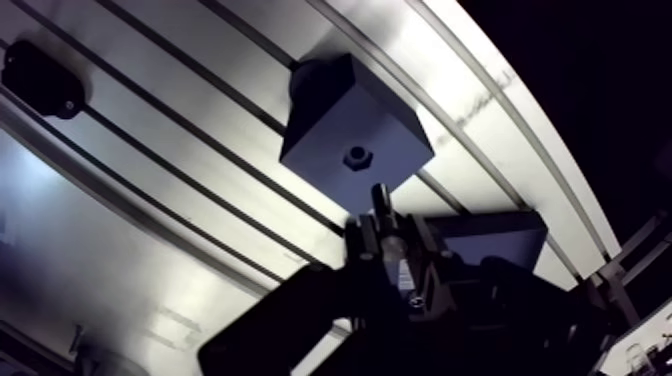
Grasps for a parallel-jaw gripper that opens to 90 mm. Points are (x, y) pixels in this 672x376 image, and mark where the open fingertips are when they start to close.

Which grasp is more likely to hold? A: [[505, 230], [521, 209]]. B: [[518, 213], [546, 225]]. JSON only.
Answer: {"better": "A", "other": "slips"}

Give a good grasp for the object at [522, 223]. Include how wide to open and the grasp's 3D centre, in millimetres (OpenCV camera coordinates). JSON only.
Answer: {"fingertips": [[506, 237], [514, 203]], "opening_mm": 45, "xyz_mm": [189, 29, 350]}

